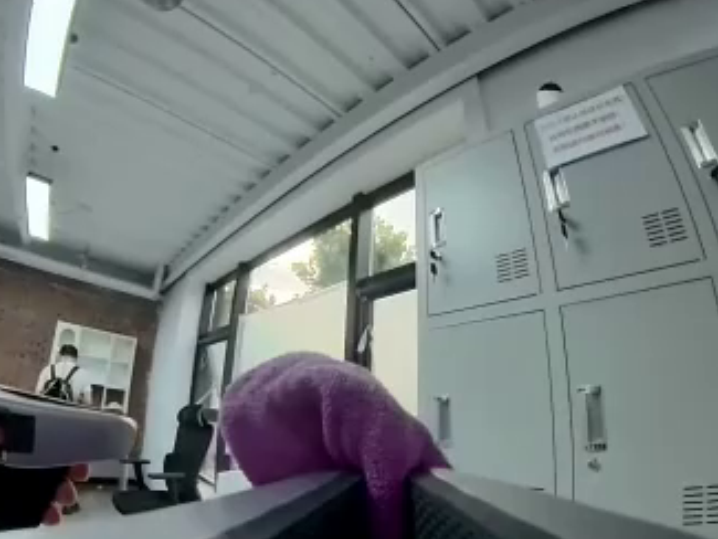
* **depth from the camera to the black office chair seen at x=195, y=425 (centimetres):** 218
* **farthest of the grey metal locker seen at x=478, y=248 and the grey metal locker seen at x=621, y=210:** grey metal locker seen at x=478, y=248
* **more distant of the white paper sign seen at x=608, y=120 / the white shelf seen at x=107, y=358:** white shelf
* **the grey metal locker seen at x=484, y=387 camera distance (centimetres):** 62
